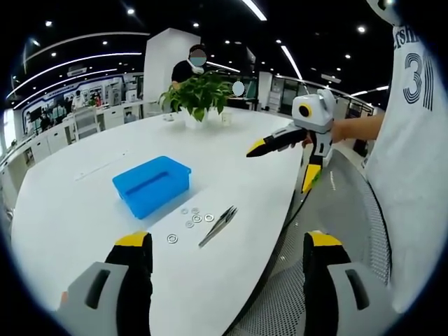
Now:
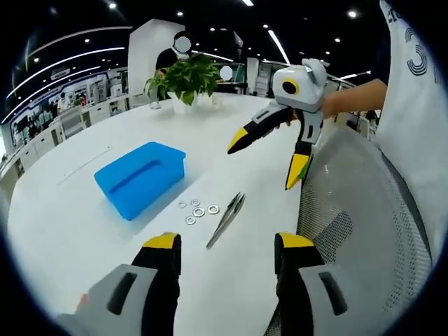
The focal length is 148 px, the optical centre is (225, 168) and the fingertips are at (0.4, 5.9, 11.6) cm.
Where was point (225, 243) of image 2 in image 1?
[215, 246]
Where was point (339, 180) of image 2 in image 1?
[331, 198]
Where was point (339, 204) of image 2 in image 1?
[324, 219]
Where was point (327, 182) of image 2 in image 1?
[320, 198]
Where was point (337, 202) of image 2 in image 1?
[324, 217]
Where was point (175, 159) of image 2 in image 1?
[182, 174]
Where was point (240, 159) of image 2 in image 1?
[243, 177]
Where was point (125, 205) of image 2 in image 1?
[138, 206]
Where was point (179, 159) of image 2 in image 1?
[185, 174]
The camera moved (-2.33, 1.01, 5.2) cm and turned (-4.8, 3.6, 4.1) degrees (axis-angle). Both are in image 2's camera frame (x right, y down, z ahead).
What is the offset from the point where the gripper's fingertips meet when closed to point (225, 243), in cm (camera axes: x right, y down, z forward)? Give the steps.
Match in image 1: (215, 246)
Lens distortion: small
Corrected for the turn = (215, 246) rotated by (4.8, -3.6, -4.1) degrees = (211, 232)
Parallax in x = 211 − 225 = -14 px
Pixels from centre = 211 − 225 = -14 px
Depth = (focal length × move right − pixels from centre × move ahead) / parallax = (148 × (-2.33) − (-14) × 5.2) / (-14) = (-344.84 − (-72.8)) / (-14) = -272.04 / (-14) = 19.4 cm
Right of the camera ≈ 0.0 cm
Down from the camera ≈ 10.7 cm
Offset = (right, down, depth) − fingertips = (0.0, 10.7, 19.4) − (0.4, 5.9, 11.6) = (-0.4, 4.8, 7.8) cm
Would closing now pinch that exact spot? no
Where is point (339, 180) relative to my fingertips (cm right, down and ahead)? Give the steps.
Match in image 1: (331, 198)
Lens distortion: too large to triangulate
Depth ≈ 23.2 cm
Right of the camera ≈ 23.1 cm
Down from the camera ≈ 2.5 cm
Offset = (right, down, depth) − fingertips = (23.1, 2.5, 23.2) − (0.4, 5.9, 11.6) = (22.7, -3.4, 11.6) cm
Would closing now pinch that exact spot? no
